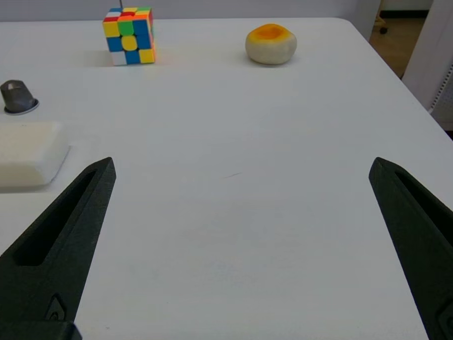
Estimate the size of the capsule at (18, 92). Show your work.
Real span: about 4.0 cm
Edge pixels: (15, 80), (23, 113)
Apparent span = sqrt((23 - 15)^2 + (113 - 80)^2) = 34 px
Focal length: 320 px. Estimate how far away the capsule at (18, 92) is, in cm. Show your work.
Depth = focal length * real span / apparent span = 320 * 4.0 / 34 = 37.6 cm
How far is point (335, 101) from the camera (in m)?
0.400
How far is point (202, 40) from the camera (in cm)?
53.1
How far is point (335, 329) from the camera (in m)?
0.227
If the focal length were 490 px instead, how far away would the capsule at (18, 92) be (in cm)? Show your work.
Depth = focal length * real span / apparent span = 490 * 4.0 / 34 = 57.6 cm
